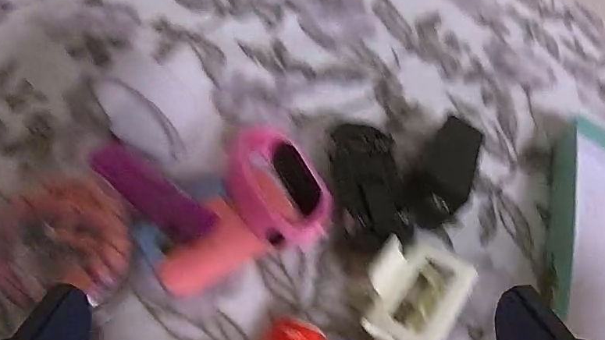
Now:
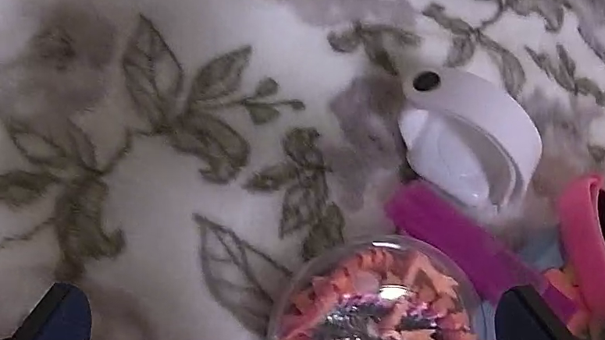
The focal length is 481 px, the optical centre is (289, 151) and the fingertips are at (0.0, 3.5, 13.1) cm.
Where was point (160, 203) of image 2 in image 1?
out of view
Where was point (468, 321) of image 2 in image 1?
[127, 232]
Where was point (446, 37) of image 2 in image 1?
[154, 41]
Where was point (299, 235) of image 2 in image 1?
[27, 181]
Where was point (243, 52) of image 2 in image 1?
[11, 64]
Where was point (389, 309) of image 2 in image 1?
[61, 219]
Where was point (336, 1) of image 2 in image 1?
[80, 24]
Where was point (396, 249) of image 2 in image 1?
[74, 181]
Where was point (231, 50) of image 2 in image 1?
[4, 63]
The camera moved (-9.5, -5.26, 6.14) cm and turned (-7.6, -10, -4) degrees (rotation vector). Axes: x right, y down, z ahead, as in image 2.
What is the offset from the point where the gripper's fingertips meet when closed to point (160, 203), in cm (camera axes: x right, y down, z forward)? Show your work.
In image 1: out of view, so can't triangulate
Depth: about 17.4 cm
Right of the camera = (x - centre x) * depth / focal length = (160 - 289) * 17.4 / 481 = -4.7 cm
Down from the camera = (y - centre y) * depth / focal length = (203 - 151) * 17.4 / 481 = 1.9 cm
Offset = (right, down, depth) - fingertips = (-4.7, 1.9, 17.4) - (0.0, 3.5, 13.1) = (-4.7, -1.6, 4.3) cm
Between the fingers? no
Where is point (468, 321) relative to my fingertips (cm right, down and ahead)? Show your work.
In image 1: (127, 232)
Lens distortion: too large to triangulate
Depth: about 14.3 cm
Right of the camera: about 5.9 cm
Down from the camera: about 5.6 cm
Offset = (right, down, depth) - fingertips = (5.9, 5.6, 14.3) - (0.0, 3.5, 13.1) = (5.9, 2.1, 1.2) cm
Between the fingers? no
